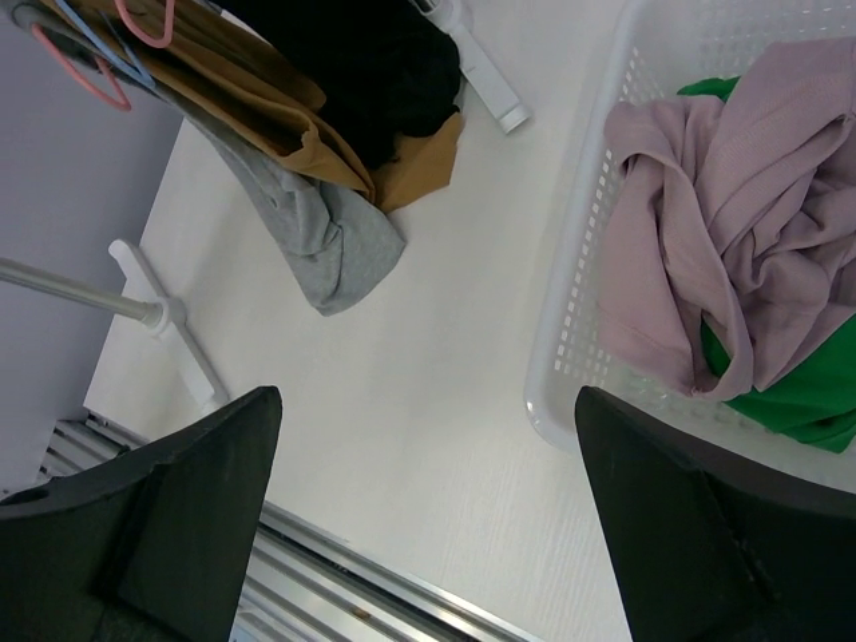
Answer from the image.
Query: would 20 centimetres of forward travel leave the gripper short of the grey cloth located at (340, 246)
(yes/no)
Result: yes
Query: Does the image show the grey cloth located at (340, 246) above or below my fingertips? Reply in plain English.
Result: In the image, the grey cloth located at (340, 246) is above the fingertips.
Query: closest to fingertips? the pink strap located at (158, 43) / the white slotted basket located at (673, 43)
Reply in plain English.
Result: The pink strap is the nearer one.
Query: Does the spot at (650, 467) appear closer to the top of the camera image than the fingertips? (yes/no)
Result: No.
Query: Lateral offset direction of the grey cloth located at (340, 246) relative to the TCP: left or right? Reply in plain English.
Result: Looks like left.
